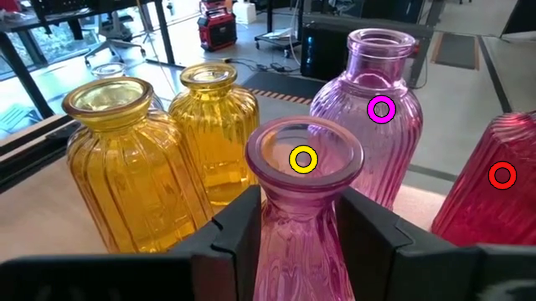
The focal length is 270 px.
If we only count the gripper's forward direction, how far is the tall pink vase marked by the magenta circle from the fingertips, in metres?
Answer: 0.031 meters
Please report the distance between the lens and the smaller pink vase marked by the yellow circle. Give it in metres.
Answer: 0.111 meters
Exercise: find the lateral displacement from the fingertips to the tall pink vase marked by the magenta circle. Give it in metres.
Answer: 0.040 meters to the right
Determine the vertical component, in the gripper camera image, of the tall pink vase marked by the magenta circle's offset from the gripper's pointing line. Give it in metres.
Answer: 0.029 meters up
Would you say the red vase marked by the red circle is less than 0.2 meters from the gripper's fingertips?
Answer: yep
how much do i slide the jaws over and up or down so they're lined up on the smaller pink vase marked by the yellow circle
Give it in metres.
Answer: 0.001 meters to the right / 0.013 meters up
